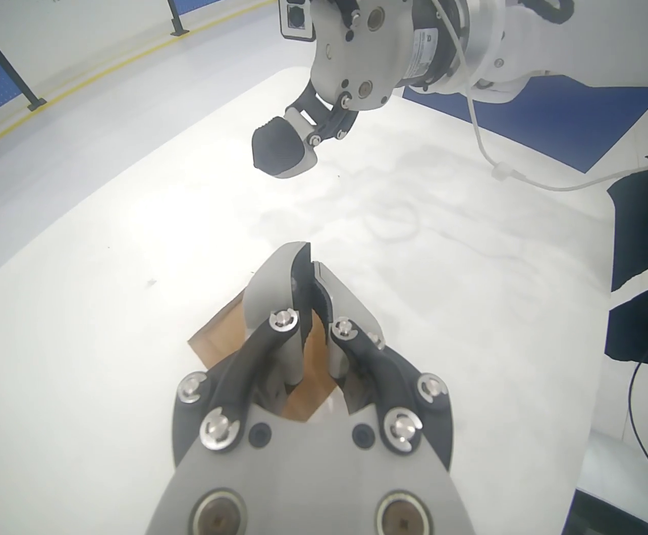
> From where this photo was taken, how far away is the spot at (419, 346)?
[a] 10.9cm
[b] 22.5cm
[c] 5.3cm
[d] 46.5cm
b
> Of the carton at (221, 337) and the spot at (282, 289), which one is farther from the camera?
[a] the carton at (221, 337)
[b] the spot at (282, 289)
a
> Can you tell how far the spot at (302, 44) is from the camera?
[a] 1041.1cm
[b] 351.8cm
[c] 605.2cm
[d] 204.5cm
d
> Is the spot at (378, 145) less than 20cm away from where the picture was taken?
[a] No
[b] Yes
a
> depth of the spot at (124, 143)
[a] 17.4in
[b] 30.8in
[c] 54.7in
c
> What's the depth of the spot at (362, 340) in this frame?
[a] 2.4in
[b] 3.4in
b
